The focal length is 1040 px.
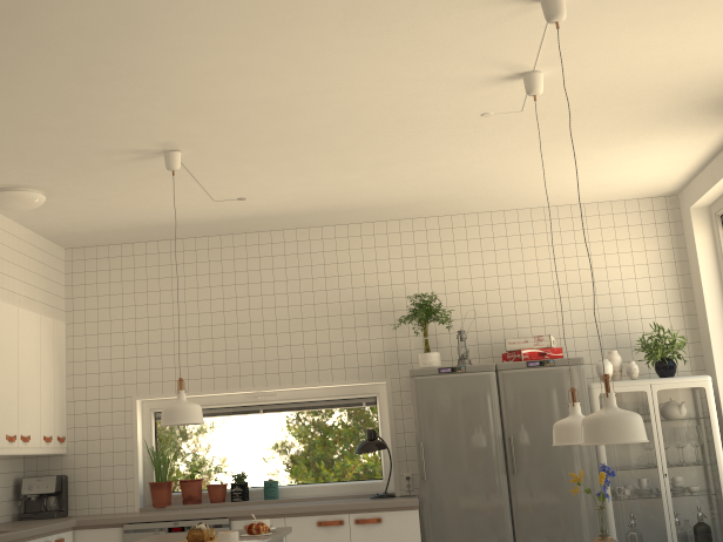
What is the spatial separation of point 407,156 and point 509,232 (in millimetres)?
1850

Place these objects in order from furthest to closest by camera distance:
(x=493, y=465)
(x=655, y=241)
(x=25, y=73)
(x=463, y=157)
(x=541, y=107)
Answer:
(x=655, y=241)
(x=493, y=465)
(x=463, y=157)
(x=541, y=107)
(x=25, y=73)

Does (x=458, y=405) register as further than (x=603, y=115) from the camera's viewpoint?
Yes

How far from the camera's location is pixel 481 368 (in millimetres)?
7028

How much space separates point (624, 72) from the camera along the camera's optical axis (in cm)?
491

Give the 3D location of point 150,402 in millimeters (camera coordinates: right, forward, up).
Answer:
(-1573, 7770, -983)

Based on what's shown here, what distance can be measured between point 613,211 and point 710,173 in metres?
0.97

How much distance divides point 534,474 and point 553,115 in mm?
2537

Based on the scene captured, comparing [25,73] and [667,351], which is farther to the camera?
[667,351]

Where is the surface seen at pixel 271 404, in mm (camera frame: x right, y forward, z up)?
(-667, 7750, -980)

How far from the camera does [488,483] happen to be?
6893 mm

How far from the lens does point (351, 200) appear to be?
701cm

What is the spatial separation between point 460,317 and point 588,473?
1410mm

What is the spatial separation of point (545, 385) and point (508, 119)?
2177mm

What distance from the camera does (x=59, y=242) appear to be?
7615mm

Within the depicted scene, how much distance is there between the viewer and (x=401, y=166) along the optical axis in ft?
20.5

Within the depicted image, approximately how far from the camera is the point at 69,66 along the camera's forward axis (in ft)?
14.0

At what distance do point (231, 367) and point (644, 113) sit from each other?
11.7 feet

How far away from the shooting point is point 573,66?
4774 millimetres

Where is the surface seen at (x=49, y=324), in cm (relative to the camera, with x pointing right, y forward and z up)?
(-224, 741, -39)

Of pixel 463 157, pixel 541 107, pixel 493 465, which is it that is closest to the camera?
pixel 541 107

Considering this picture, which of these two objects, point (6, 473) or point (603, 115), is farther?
point (6, 473)

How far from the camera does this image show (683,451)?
22.7 feet
